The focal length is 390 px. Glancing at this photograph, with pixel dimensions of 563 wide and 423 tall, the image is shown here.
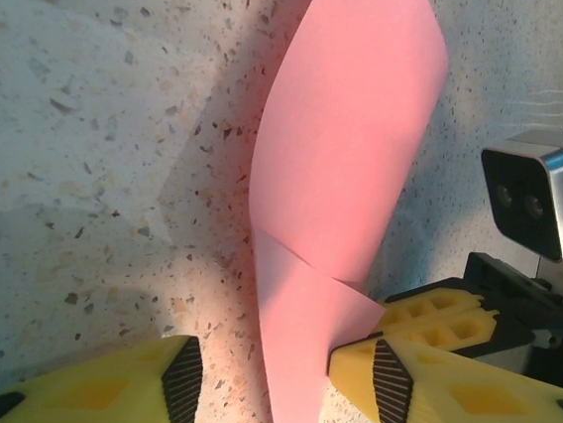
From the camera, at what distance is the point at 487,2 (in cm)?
22.2

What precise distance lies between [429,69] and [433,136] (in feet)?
0.116

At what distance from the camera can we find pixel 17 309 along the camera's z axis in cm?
7.1

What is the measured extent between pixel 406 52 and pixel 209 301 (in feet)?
0.420

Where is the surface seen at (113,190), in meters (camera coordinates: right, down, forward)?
(-0.035, -0.004, 0.080)

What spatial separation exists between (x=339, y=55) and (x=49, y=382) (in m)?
0.119

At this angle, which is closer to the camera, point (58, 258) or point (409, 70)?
point (58, 258)

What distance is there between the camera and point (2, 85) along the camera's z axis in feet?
0.207

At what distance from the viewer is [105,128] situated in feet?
0.252

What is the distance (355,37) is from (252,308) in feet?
0.318

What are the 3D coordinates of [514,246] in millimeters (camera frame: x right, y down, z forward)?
(258, 39, 421)

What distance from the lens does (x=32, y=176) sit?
69mm

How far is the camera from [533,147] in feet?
0.452

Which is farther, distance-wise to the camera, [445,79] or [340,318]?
[445,79]

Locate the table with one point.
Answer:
(84, 124)

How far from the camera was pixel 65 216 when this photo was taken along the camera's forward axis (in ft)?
0.243

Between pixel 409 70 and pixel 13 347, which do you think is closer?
pixel 13 347

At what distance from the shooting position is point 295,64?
0.114 metres
